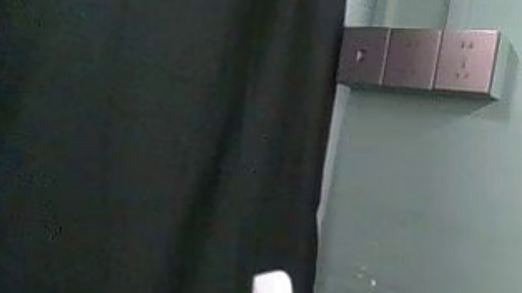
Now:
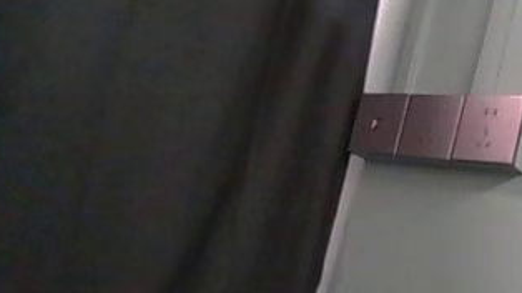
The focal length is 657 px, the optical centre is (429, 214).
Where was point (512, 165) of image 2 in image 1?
[488, 94]
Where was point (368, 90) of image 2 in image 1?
[349, 24]
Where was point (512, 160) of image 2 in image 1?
[488, 89]
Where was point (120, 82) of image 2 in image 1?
[129, 35]
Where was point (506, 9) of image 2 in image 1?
out of view
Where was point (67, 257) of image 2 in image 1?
[102, 197]
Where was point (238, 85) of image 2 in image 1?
[233, 28]
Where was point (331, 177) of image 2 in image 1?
[323, 106]
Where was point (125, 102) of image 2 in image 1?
[135, 53]
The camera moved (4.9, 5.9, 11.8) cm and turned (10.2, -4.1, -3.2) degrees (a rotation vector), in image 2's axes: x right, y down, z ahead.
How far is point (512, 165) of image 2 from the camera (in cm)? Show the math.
Same point in image 1: (488, 94)
Lens distortion: small
With the camera's turn undone = (488, 94) rotated by (-10.2, 4.1, 3.2) degrees = (538, 216)
Parallax in y = 216 - 165 = 51 px
Pixels from centre = 216 - 214 = 2 px
Depth = (focal length · move down - pixels from centre · move ahead) / parallax = (657 · 5.9 - 2 · 11.8) / 51 = (3876.3 - 23.6) / 51 = 3852.7 / 51 = 75.5 cm
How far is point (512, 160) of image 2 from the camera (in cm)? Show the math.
Same point in image 1: (488, 89)
Lens distortion: small
With the camera's turn undone = (488, 89) rotated by (-10.2, 4.1, 3.2) degrees = (538, 212)
Parallax in y = 212 - 160 = 52 px
Pixels from centre = 212 - 214 = -2 px
Depth = (focal length · move down - pixels from centre · move ahead) / parallax = (657 · 5.9 - (-2) · 11.8) / 52 = (3876.3 - (-23.6)) / 52 = 3899.9 / 52 = 75.0 cm
